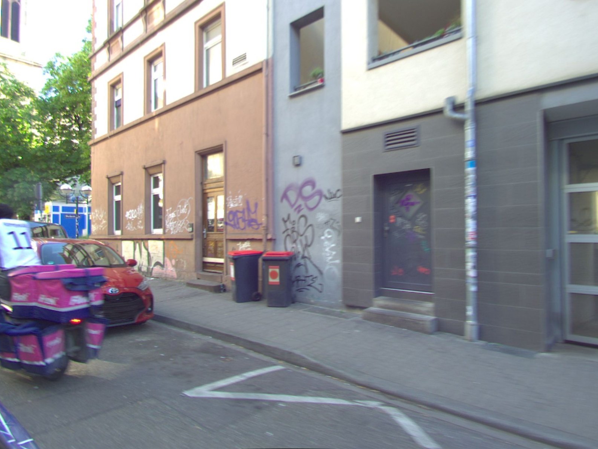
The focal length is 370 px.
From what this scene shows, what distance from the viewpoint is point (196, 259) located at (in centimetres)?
1006

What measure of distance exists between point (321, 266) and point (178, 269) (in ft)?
16.9

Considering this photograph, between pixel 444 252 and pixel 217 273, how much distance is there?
19.8 feet

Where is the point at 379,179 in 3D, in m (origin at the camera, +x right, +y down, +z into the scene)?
(1.43, -0.79, 6.73)

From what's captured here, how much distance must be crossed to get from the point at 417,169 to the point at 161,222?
911 centimetres

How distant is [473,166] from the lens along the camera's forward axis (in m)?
5.27

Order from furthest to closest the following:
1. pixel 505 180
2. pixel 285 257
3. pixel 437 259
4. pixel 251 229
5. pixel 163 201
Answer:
pixel 163 201, pixel 251 229, pixel 285 257, pixel 437 259, pixel 505 180

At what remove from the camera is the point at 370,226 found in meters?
6.57

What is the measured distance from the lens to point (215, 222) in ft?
34.2

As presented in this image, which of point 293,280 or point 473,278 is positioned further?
point 293,280

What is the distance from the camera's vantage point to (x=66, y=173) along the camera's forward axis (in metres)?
24.5

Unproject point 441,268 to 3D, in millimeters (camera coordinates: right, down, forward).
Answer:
(2163, 642, 5712)

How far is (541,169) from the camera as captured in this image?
4.93 m

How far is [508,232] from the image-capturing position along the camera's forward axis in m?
5.14

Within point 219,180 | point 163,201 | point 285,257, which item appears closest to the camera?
point 285,257

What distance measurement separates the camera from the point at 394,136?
248 inches

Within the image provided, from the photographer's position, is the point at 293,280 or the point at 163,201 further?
the point at 163,201

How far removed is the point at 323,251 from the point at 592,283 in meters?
4.13

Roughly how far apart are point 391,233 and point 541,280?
239 centimetres

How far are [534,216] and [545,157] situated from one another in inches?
30.0

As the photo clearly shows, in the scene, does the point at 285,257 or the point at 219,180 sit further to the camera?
the point at 219,180

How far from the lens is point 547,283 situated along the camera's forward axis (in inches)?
191

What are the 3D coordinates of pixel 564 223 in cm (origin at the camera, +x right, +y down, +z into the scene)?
(381, -1, 544)
